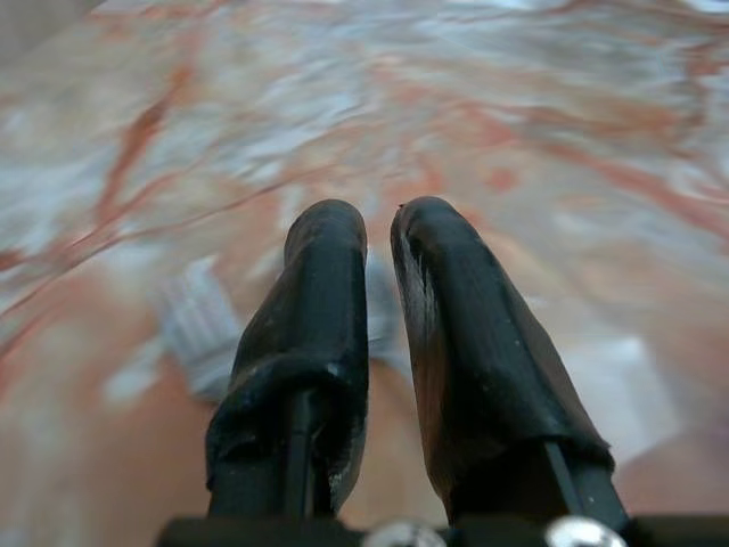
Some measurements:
Measured from the camera, the blurred fork @ (193,329) is 18cm away.
Comparing the spot at pixel (132,451) with the spot at pixel (412,37), the object at greater depth is the spot at pixel (412,37).
A string stretched from the spot at pixel (288,135) to the blurred fork @ (193,329) would measure 16cm.
The spot at pixel (288,135) lies at roughly 29cm from the camera.
The range from the camera to the spot at pixel (435,145) is 29cm.
